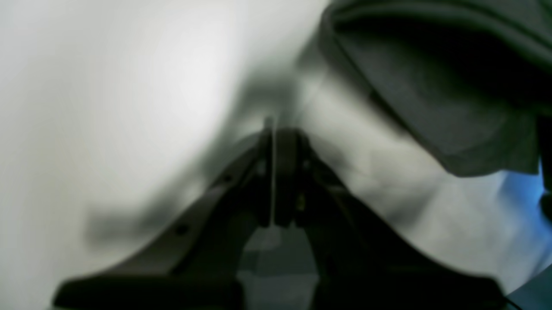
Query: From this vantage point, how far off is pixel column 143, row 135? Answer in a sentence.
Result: The photo places pixel column 143, row 135 at a depth of 4.1 inches.
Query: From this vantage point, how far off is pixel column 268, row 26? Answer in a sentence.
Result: The photo places pixel column 268, row 26 at a depth of 3.9 inches.
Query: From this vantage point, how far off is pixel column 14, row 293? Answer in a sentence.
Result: The photo places pixel column 14, row 293 at a depth of 5.0 inches.
